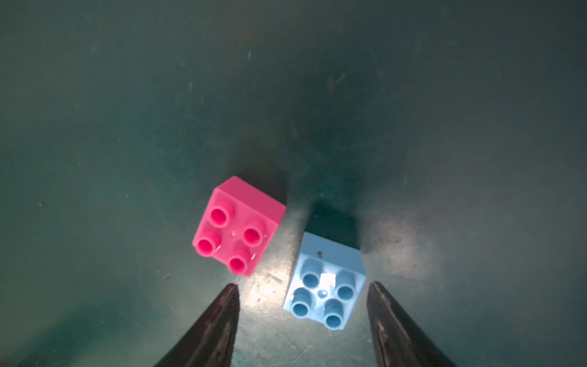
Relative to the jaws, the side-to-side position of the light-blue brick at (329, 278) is 1.5 cm to the right.
